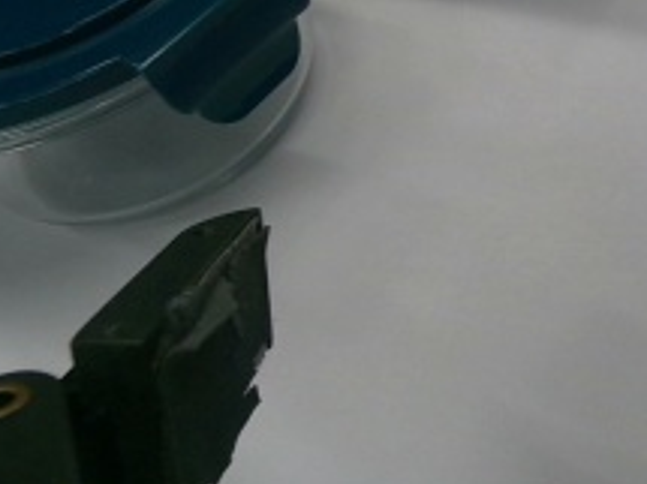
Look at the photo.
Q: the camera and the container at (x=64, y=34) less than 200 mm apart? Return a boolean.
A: true
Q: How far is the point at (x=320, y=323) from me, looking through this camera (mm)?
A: Around 185 mm.
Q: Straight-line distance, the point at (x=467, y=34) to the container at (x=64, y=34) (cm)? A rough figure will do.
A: ~13 cm
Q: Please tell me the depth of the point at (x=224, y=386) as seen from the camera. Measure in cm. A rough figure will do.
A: Around 8 cm.
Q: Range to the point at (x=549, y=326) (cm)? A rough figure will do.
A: Its depth is about 16 cm.
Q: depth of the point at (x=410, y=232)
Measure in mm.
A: Its depth is about 192 mm.
